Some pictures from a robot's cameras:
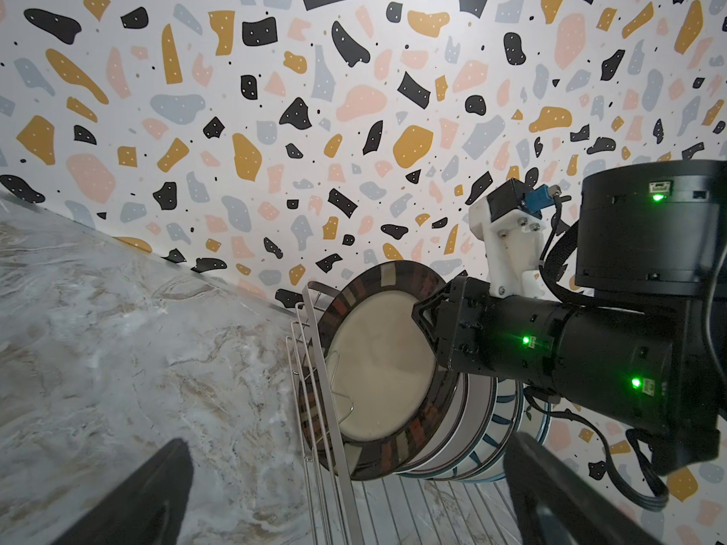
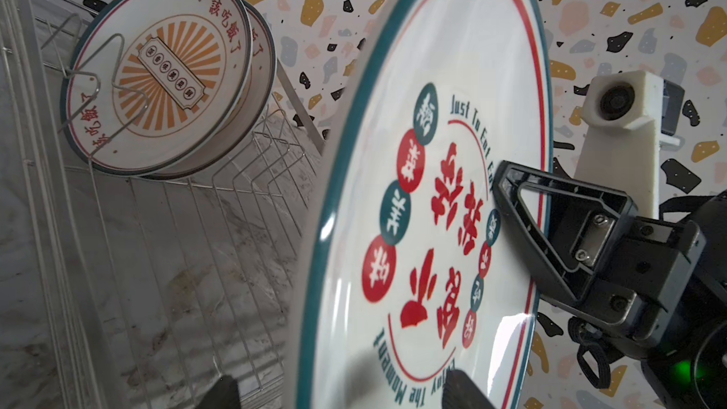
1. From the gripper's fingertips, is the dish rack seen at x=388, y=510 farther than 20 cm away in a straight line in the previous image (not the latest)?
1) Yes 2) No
1)
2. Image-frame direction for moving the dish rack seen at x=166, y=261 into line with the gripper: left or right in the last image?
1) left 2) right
2)
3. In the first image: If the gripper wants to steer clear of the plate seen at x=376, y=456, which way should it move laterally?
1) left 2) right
1)
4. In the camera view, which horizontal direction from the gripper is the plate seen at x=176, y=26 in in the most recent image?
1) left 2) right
1)
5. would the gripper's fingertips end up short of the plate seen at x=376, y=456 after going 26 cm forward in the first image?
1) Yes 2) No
2)
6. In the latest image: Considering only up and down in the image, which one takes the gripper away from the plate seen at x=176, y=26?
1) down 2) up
1)
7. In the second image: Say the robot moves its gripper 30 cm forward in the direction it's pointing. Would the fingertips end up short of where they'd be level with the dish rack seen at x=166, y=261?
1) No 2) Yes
1)
